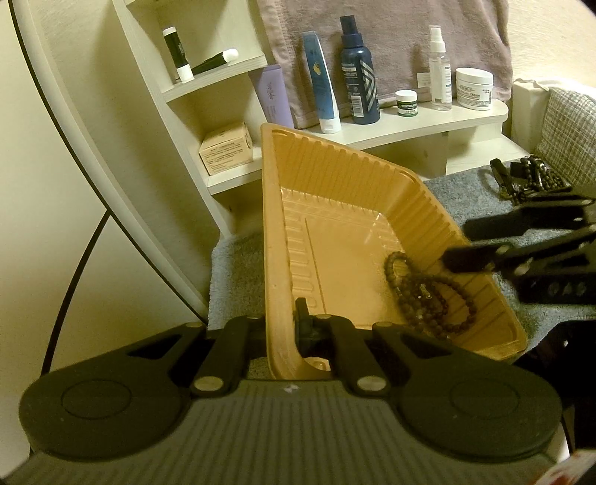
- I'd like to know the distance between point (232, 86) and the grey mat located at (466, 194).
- About 367 millimetres.
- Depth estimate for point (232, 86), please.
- About 341 millimetres.
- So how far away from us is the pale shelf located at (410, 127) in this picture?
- About 325 millimetres.
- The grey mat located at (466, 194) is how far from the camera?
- About 342 millimetres.
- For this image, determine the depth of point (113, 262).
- About 359 millimetres.
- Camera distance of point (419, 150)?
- About 411 millimetres.
